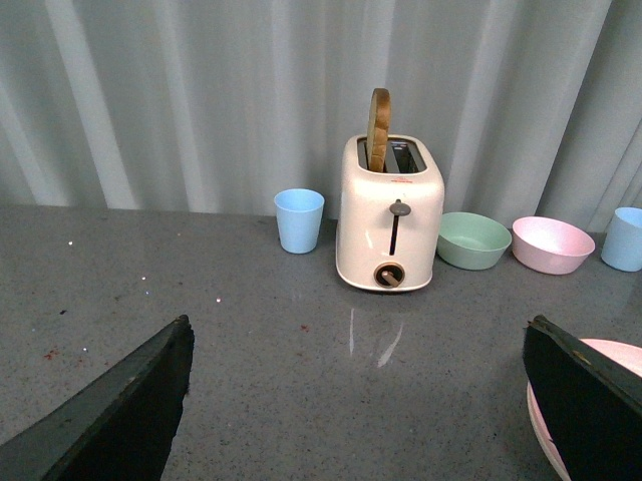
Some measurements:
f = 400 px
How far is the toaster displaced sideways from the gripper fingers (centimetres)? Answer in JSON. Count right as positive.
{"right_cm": 7.3}
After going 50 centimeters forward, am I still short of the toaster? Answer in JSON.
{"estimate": false}
